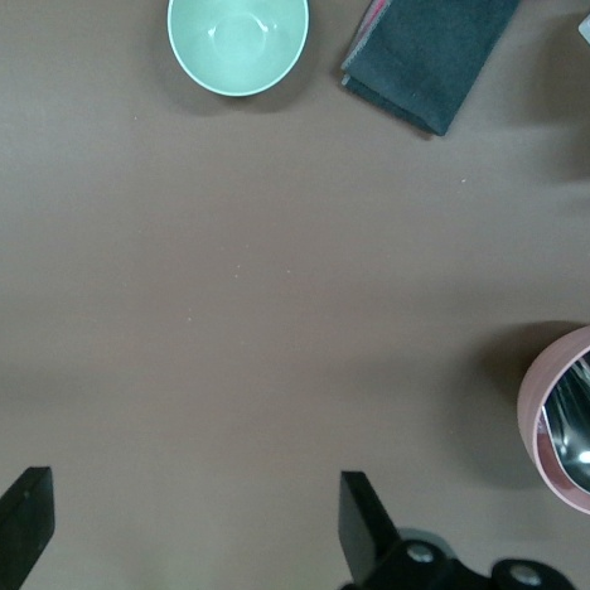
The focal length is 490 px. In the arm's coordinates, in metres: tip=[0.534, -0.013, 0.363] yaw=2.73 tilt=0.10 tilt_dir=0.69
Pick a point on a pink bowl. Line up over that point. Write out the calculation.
Pink bowl: at (564, 352)
Spot straight below the gripper: (234, 290)
Gap right in the image ≈ 0.307 m
Gap up in the image ≈ -0.047 m
Image right, in the arm's axes = (cos(yaw), sin(yaw)) = (cos(2.73), sin(2.73)) = (-0.916, 0.400)
Image up, in the arm's axes = (-sin(yaw), cos(yaw)) = (-0.400, -0.916)
Move = gap right · image right + gap up · image up = 0.307 · (-0.916, 0.400) + (-0.047) · (-0.400, -0.916) = (-0.262, 0.166) m
New position = tip + move = (0.534, -0.013) + (-0.262, 0.166) = (0.272, 0.153) m
Distance to move = √((-0.262)² + 0.166²) = 0.310 m
Lined up already (within 0.02 m)? 0.310 ≥ 0.02, so no
